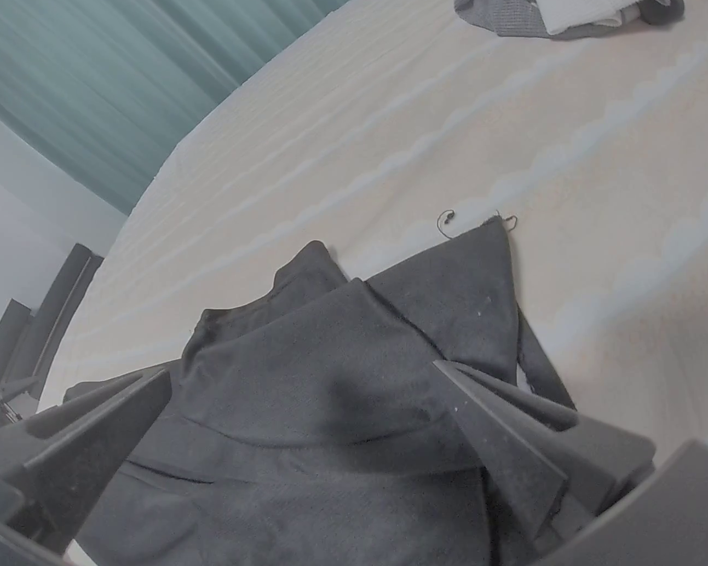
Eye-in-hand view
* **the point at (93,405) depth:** 5.2 cm
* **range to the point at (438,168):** 17.5 cm
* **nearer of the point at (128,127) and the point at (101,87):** The point at (101,87)
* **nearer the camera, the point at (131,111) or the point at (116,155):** The point at (131,111)
